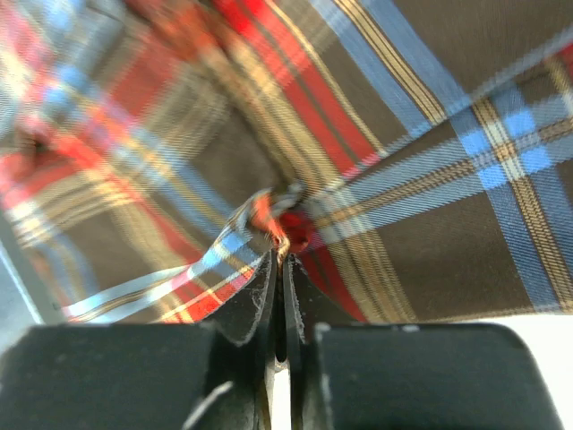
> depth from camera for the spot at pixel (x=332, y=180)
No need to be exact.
14 cm
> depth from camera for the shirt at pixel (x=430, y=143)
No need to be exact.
12 cm
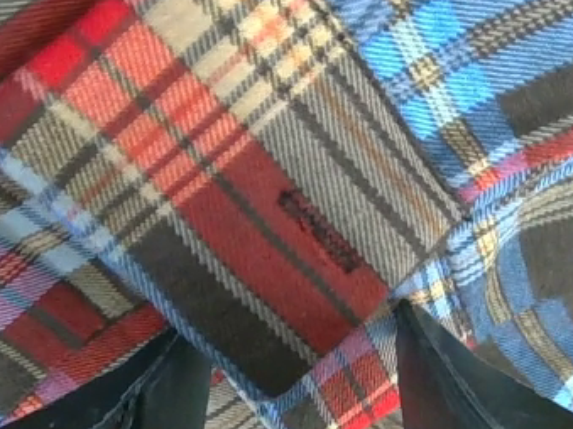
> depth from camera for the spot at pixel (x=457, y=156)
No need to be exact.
12 cm
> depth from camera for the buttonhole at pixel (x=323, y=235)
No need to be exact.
12 cm
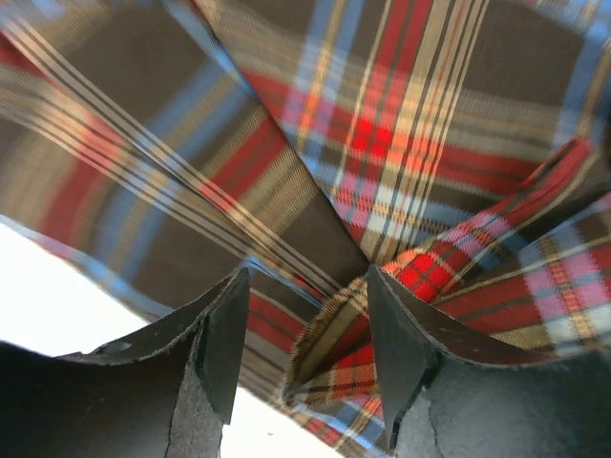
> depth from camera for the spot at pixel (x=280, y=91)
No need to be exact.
17 cm
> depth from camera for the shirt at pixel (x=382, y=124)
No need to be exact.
17 cm
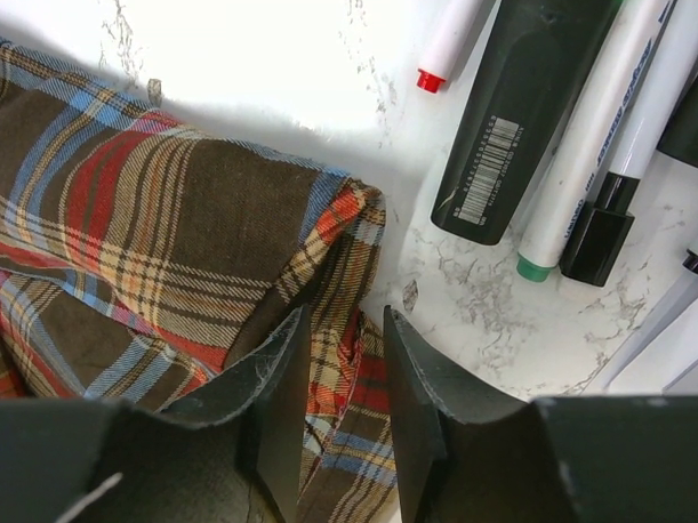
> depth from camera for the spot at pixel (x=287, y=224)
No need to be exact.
14 cm
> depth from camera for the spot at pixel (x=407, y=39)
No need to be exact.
14 cm
